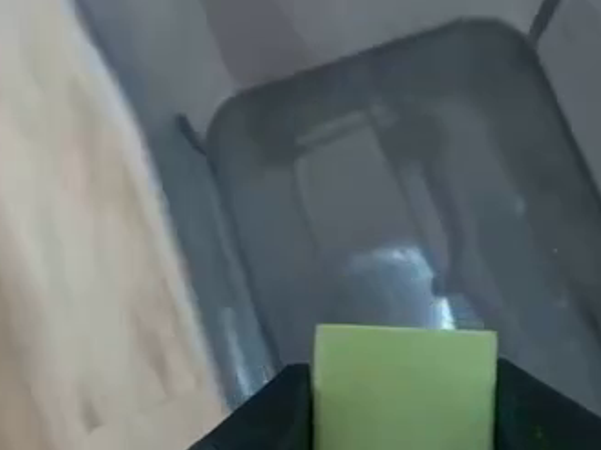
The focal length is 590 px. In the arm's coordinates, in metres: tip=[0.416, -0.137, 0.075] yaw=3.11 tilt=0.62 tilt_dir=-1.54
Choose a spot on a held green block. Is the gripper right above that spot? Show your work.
Held green block: pixel (404, 423)
Spot straight below the gripper: (388, 387)
Offset right in the picture ≈ 0.002 m
Offset up in the picture ≈ -0.007 m
Picture right, in the arm's axes = (cos(yaw), sin(yaw)) = (cos(3.11), sin(3.11)) = (-1.000, 0.032)
Picture up, in the arm's axes = (-sin(yaw), cos(yaw)) = (-0.032, -1.000)
Move = offset right · picture right + offset up · picture up = 0.002 · (-1.000, 0.032) + (-0.007) · (-0.032, -1.000) = (-0.002, 0.007) m
Goal = tip + move = (0.416, -0.137) + (-0.002, 0.007) = (0.414, -0.130) m
Length of the move = √((-0.002)² + 0.007²) = 0.007 m
Lined up (within 0.02 m)? 0.007 < 0.02, so yes
